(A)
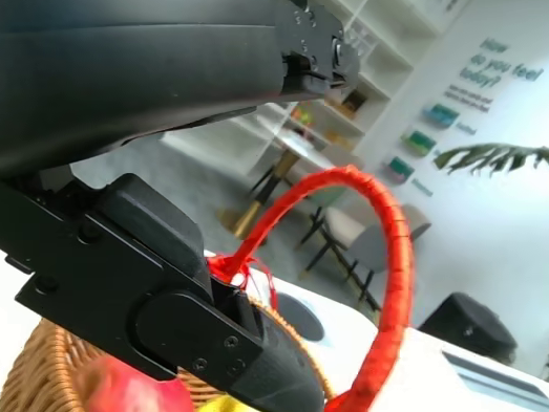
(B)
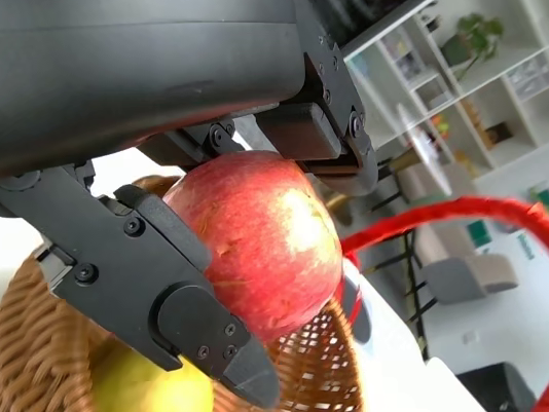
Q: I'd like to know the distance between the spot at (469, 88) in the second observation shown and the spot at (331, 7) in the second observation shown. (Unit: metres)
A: About 1.26 m
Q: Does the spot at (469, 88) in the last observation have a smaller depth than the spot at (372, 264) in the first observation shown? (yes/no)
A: No
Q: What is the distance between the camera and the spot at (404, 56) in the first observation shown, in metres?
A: About 3.65 m
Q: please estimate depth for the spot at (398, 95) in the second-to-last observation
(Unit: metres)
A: About 3.70 m
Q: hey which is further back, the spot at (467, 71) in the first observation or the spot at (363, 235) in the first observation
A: The spot at (467, 71) in the first observation
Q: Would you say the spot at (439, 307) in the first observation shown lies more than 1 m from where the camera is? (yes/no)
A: Yes
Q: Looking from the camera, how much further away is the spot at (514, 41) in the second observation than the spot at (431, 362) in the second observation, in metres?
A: About 2.48 m
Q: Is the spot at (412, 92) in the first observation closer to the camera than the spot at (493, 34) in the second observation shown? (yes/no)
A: No
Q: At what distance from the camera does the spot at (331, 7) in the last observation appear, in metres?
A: About 3.14 m
